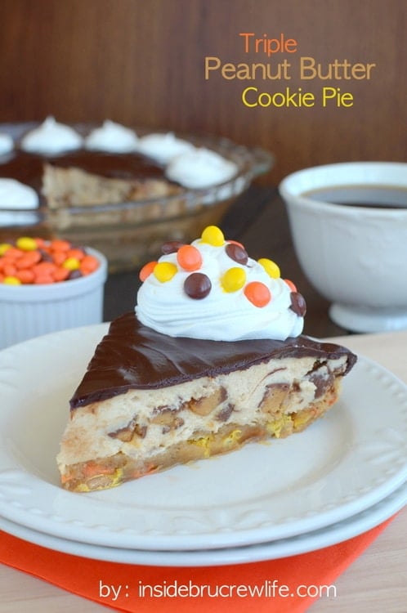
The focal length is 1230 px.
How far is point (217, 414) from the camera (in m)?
0.49
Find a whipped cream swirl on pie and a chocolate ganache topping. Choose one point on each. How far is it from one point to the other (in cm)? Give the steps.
Whipped cream swirl on pie: pixel (217, 293), depth ≈ 50.4 cm
Chocolate ganache topping: pixel (178, 359), depth ≈ 48.1 cm
Offset in the image plane ≈ 3.0 cm
Depth offset = 50.4 − 48.1 = 2.3 cm
Distance = √(offset in the image plane² + depth offset²) = √(3.0² + 2.3²) = 3.8 cm
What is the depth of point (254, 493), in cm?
44.9
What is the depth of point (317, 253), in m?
0.61
